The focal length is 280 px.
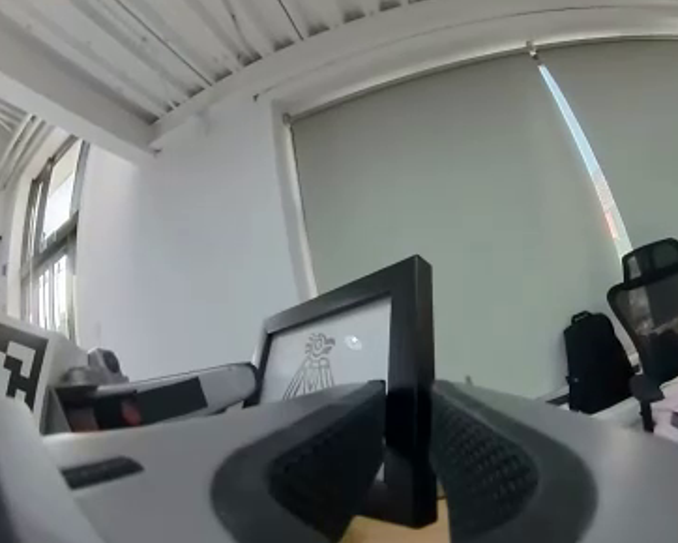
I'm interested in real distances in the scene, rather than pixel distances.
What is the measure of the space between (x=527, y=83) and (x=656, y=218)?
4.089 feet

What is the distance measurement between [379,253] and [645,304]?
1450 millimetres

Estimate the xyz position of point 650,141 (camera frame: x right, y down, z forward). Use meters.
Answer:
(1.987, -0.833, 1.022)

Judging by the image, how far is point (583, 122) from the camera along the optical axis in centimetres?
122.4

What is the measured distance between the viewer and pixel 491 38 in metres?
1.343

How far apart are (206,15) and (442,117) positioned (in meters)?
1.642

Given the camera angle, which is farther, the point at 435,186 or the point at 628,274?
the point at 435,186

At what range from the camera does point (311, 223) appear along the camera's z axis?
71.89 inches

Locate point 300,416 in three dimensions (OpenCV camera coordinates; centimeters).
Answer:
(-1.3, 4.3, 8.2)

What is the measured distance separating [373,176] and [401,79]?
2.490ft

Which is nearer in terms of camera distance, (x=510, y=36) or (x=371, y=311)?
(x=371, y=311)

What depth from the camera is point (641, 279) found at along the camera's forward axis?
0.878 metres

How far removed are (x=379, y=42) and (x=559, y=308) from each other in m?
2.006

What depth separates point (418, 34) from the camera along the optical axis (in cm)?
144.3

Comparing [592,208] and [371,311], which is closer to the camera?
[371,311]

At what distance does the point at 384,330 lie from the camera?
0.126 m

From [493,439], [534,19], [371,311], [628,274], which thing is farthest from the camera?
[534,19]

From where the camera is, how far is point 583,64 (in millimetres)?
1210

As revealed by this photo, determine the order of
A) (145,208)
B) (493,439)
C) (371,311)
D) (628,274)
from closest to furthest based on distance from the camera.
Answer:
1. (493,439)
2. (371,311)
3. (628,274)
4. (145,208)

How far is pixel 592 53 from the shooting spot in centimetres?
117.6

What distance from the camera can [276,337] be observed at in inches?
7.16

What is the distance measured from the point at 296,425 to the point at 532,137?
6.408 ft

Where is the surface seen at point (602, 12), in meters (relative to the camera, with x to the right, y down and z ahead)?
(1.784, -1.888, 0.968)
